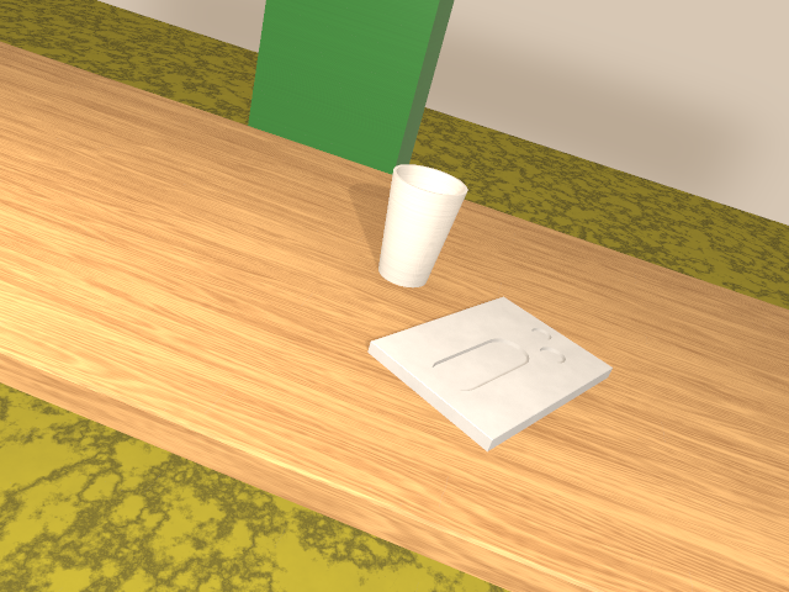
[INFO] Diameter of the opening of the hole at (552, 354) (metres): 0.024
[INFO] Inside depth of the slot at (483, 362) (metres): 0.004
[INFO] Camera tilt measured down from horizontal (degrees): 28
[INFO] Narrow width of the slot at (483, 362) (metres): 0.040
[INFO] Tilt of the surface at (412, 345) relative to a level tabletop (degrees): 0
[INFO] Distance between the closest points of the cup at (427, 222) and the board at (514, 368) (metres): 0.061
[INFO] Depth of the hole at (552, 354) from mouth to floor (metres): 0.004
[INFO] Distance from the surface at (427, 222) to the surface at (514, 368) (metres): 0.160
